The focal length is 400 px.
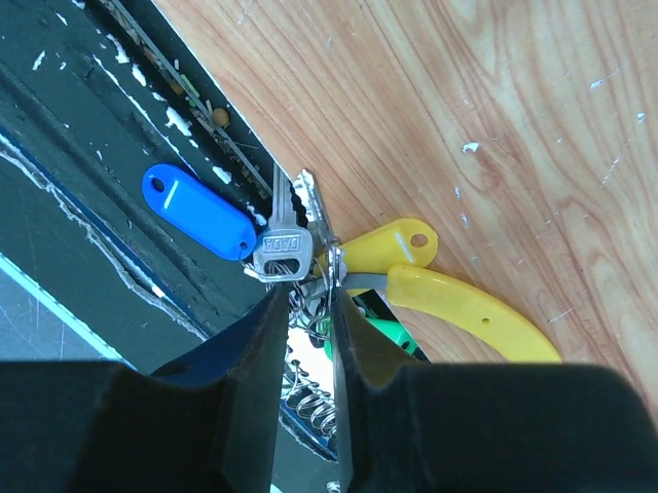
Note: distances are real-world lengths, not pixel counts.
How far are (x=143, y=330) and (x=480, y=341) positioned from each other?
155 mm

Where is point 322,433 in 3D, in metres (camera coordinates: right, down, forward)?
(-0.002, 0.100, 0.209)

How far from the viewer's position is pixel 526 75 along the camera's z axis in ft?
0.370

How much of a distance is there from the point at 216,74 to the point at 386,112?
0.055 meters

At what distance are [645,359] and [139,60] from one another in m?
0.217

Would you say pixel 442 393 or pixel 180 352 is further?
pixel 180 352

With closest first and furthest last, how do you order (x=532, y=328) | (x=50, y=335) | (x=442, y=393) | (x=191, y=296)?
(x=442, y=393) < (x=532, y=328) < (x=191, y=296) < (x=50, y=335)

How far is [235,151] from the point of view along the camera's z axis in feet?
0.480

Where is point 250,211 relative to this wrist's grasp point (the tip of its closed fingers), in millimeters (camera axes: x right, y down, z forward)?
(-22, -32, 3)

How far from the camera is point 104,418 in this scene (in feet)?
0.100

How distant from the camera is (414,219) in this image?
0.141m

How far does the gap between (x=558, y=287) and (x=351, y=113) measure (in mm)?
98

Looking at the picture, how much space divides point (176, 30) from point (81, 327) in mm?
154

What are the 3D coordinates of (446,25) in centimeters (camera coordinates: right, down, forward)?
(3.3, -6.1, 11.0)

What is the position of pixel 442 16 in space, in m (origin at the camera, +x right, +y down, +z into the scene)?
(0.032, -0.063, 0.109)

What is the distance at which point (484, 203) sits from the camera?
134 millimetres

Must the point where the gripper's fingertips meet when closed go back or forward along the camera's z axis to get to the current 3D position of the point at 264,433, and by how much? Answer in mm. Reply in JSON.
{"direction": "back", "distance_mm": 67}

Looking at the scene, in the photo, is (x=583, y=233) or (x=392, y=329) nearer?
(x=583, y=233)

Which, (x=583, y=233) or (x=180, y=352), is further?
(x=180, y=352)

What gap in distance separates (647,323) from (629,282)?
2.1 cm

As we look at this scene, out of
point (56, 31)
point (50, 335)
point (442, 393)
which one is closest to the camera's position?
point (442, 393)

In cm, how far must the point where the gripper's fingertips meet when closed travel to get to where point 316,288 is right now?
0.7

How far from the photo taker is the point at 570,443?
0.030 meters

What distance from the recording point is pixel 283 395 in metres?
0.194

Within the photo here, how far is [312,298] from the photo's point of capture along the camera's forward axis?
6.19 inches

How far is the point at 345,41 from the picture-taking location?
0.382 feet

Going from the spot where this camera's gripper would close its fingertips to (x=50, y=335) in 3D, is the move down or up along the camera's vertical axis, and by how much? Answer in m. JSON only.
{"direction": "down", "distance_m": 0.028}
